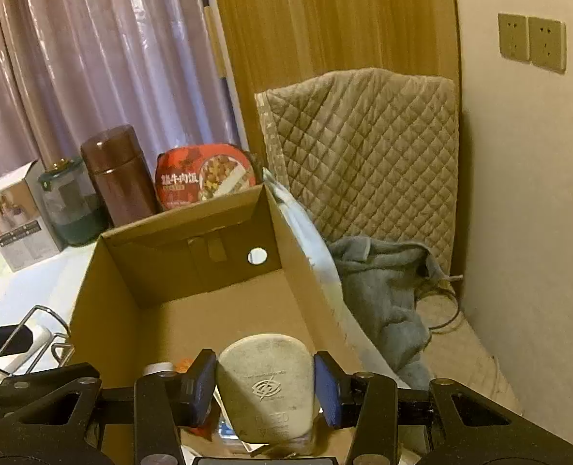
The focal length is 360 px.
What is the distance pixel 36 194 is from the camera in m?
0.59

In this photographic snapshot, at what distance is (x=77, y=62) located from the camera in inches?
48.65

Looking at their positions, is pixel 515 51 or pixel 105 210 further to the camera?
pixel 105 210

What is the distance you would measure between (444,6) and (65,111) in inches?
56.29

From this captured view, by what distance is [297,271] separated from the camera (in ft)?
1.18

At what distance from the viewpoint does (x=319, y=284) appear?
0.875 ft

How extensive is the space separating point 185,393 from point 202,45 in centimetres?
148.6

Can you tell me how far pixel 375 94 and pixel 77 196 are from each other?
60.7 cm

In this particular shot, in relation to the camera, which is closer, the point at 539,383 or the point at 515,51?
the point at 515,51

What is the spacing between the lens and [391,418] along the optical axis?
70 millimetres

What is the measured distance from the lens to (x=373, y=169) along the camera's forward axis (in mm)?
721

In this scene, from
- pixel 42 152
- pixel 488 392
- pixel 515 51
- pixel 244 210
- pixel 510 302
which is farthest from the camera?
pixel 42 152

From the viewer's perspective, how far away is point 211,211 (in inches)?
16.65

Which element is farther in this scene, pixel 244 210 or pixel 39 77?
pixel 39 77

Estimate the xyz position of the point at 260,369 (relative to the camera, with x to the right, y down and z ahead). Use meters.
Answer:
(-0.009, 0.051, 0.130)

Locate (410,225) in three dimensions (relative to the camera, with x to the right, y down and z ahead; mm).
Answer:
(277, -19, 782)

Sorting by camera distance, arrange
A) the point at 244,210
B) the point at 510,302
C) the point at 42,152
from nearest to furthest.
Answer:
1. the point at 244,210
2. the point at 510,302
3. the point at 42,152

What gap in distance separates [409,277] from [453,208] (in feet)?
0.63

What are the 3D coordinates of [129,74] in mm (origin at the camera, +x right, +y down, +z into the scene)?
(-628, -670, 1300)

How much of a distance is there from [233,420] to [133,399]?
0.06 m

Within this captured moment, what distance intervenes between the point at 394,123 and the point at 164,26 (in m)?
1.08

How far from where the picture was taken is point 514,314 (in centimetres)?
69.6

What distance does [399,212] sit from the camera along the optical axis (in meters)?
0.77
